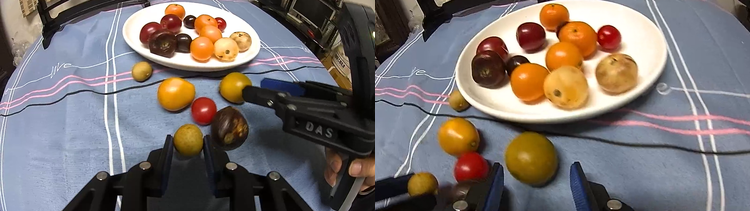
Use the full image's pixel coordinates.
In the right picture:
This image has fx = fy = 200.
What's the distance to the olive-yellow fruit at <531, 159> from the camera position? Roughly is fine. approximately 5 inches
Verify: width of the olive-yellow fruit at <531, 159> > 3 inches? no
